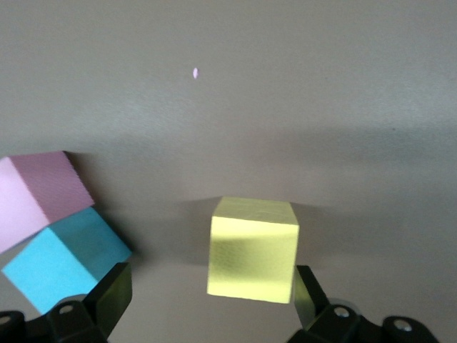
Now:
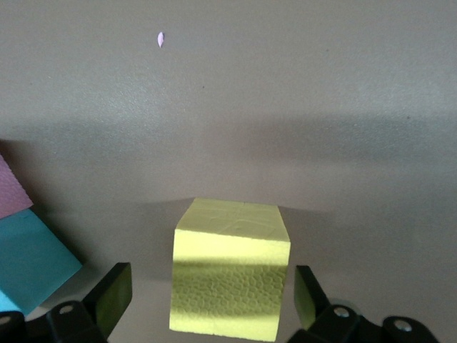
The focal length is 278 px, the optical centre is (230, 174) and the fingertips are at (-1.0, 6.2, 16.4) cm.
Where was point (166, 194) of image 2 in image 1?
[200, 193]
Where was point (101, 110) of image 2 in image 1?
[148, 128]
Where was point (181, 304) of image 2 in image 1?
[216, 273]
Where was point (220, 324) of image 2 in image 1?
[246, 290]
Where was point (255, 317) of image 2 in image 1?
[273, 284]
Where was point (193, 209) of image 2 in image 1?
[223, 204]
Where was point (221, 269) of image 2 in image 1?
[247, 246]
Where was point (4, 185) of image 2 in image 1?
[74, 188]
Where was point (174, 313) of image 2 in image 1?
[211, 281]
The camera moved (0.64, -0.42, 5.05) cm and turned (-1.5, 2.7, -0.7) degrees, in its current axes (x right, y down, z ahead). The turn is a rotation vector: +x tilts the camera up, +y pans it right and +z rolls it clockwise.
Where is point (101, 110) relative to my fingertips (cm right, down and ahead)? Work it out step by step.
Same point in image 1: (148, 128)
Lens distortion: small
With the camera's turn undone = (148, 128) rotated by (1.5, -2.7, 0.7) degrees = (134, 119)
Disparity in x = 134 − 101 = 33 px
Pixels from centre = 134 − 230 = -96 px
Depth = (focal length × move right − pixels from centre × move ahead) / disparity = (278 × 0.64 − (-96) × 5.05) / 33 = (177.92 − (-484.8)) / 33 = 662.72 / 33 = 20.1 cm
Right of the camera ≈ -9.5 cm
Down from the camera ≈ -4.7 cm
Offset = (right, down, depth) − fingertips = (-9.5, -4.7, 20.1) − (-1.0, 6.2, 16.4) = (-8.5, -10.9, 3.7) cm
Between the fingers? no
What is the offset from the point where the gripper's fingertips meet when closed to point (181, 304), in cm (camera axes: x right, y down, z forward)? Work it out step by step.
Same point in image 1: (216, 273)
Lens distortion: small
With the camera's turn undone = (216, 273) rotated by (1.5, -2.7, 0.7) degrees = (202, 265)
Disparity in y = 265 − 304 = -39 px
Pixels from centre = 265 − 174 = 91 px
Depth = (focal length × move down − pixels from centre × move ahead) / disparity = (278 × (-0.42) − 91 × 5.05) / (-39) = (-116.76 − 459.55) / (-39) = -576.31 / (-39) = 14.8 cm
Right of the camera = (x − centre x) × depth / focal length = (181 − 230) × 14.8 / 278 = -2.6 cm
Down from the camera = (y − centre y) × depth / focal length = (304 − 174) × 14.8 / 278 = 6.9 cm
Offset = (right, down, depth) − fingertips = (-2.6, 6.9, 14.8) − (-1.0, 6.2, 16.4) = (-1.6, 0.7, -1.6) cm
Between the fingers? yes
